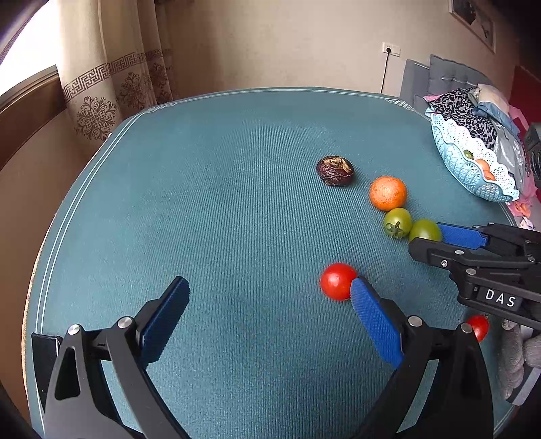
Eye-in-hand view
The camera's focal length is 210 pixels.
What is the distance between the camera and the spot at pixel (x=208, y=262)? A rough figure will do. 16 centimetres
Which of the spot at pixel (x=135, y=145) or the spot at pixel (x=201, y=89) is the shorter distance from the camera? the spot at pixel (x=135, y=145)
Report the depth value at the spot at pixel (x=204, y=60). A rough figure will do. 97 centimetres
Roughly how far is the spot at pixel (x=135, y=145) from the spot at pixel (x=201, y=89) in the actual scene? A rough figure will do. 115 centimetres
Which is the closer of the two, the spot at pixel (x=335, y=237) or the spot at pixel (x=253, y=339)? the spot at pixel (x=253, y=339)
